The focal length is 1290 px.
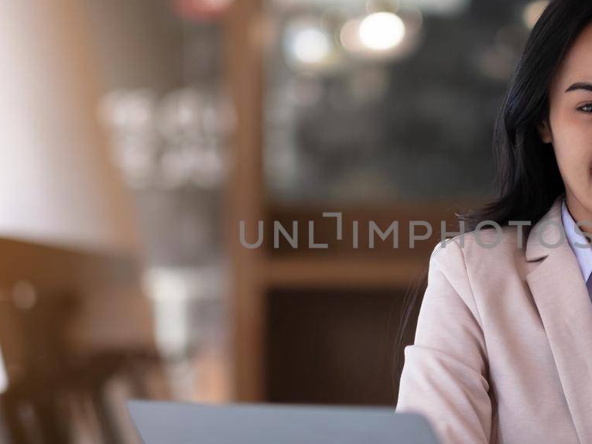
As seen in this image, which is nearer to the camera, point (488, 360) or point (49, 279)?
point (488, 360)

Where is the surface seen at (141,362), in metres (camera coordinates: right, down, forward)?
(-0.47, 0.43, 3.97)

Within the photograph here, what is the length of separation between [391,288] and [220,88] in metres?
2.36

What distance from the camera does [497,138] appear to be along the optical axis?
157cm

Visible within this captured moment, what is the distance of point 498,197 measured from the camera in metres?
1.57

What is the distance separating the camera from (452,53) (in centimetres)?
649

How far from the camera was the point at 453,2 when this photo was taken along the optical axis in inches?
257

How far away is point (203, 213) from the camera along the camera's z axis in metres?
5.35

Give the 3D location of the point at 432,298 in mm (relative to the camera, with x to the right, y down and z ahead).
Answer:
(158, 88, 1484)

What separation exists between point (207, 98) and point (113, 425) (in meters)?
2.05

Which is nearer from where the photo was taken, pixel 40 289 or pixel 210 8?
pixel 40 289

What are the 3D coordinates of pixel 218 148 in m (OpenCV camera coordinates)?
(-0.32, -0.30, 5.38)

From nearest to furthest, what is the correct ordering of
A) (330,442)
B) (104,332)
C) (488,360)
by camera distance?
(330,442) → (488,360) → (104,332)

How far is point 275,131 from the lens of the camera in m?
6.24

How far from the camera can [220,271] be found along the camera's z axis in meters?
5.23

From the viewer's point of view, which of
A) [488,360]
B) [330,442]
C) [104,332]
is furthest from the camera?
[104,332]

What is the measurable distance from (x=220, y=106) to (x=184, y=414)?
4.46 metres

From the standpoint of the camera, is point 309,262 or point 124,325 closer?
point 309,262

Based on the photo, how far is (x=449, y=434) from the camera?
1.36m

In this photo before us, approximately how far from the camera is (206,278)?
5.22 meters

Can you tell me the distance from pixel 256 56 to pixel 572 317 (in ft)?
5.97

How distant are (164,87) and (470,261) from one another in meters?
3.82

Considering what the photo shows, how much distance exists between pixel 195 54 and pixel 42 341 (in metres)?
2.31
